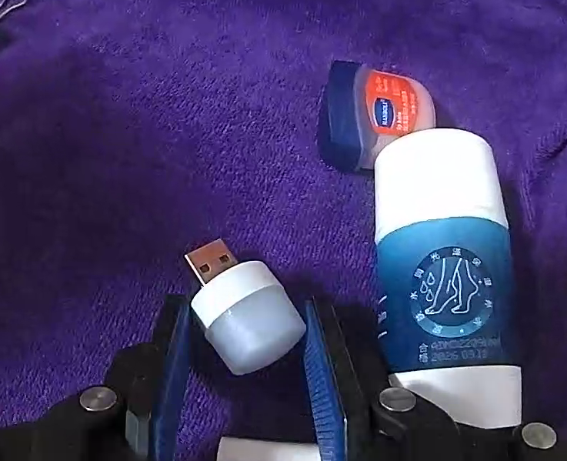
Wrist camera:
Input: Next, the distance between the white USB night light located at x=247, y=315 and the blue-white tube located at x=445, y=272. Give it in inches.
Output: 2 inches
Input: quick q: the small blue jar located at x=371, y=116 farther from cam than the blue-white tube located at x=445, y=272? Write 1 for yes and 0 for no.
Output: 1
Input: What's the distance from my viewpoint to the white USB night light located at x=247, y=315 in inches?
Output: 4 inches
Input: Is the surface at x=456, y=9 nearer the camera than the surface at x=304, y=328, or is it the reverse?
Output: the surface at x=304, y=328
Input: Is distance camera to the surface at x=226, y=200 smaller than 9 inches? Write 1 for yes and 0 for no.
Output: 1
